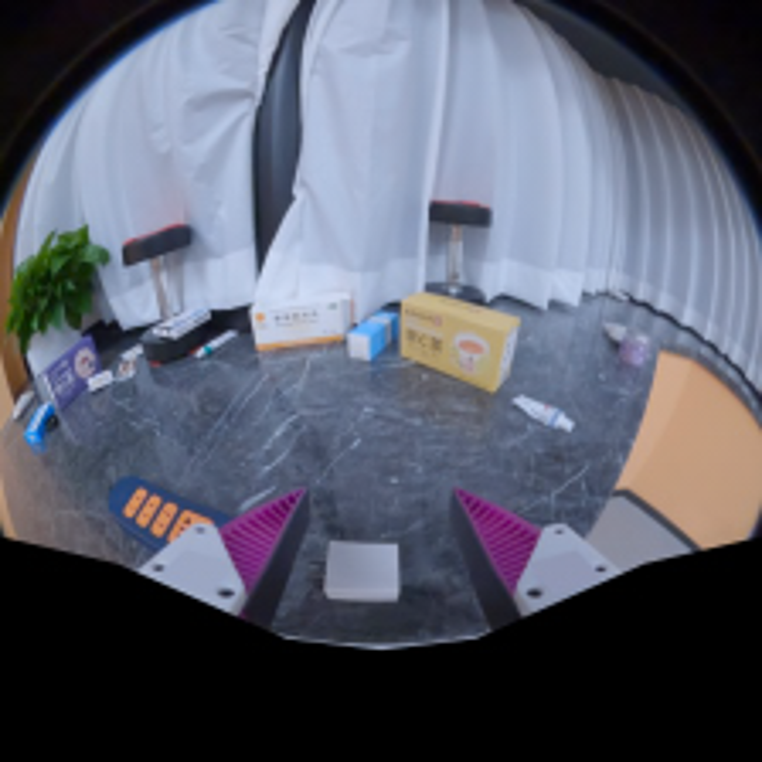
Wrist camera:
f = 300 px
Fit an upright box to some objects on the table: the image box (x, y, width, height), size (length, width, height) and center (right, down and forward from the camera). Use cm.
white small box: [323, 541, 75, 61], [5.0, 4.1, 2.8], [-1.3, 14.4, 18.5] cm

